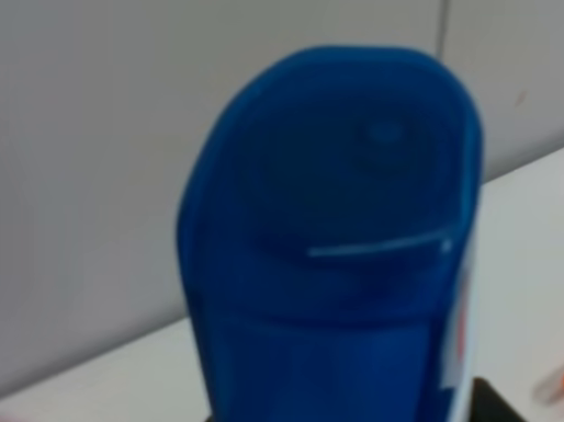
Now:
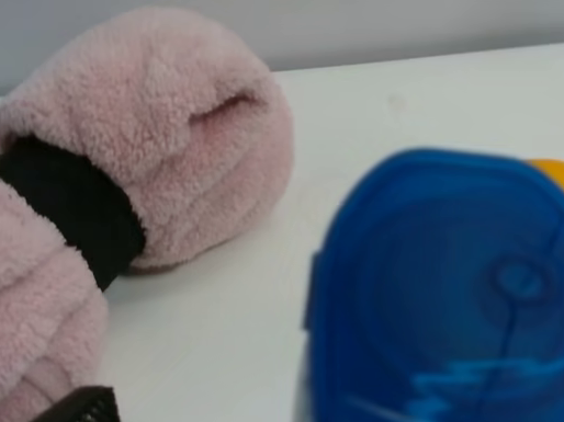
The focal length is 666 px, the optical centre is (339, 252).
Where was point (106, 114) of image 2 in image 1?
out of view
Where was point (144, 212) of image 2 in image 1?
out of view
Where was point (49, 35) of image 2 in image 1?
out of view
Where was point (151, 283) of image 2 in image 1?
out of view
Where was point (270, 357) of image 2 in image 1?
out of view
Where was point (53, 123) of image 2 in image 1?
out of view
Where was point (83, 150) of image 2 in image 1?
out of view
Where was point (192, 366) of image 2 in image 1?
out of view
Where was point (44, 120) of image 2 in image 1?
out of view
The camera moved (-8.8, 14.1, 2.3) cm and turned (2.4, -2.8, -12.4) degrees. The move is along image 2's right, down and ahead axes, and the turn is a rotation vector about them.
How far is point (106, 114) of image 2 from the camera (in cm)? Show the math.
In image 1: out of view, so can't triangulate
Estimated depth ~ 23.2 cm
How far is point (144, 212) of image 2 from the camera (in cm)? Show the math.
In image 1: out of view, so can't triangulate
Estimated depth ~ 25.4 cm
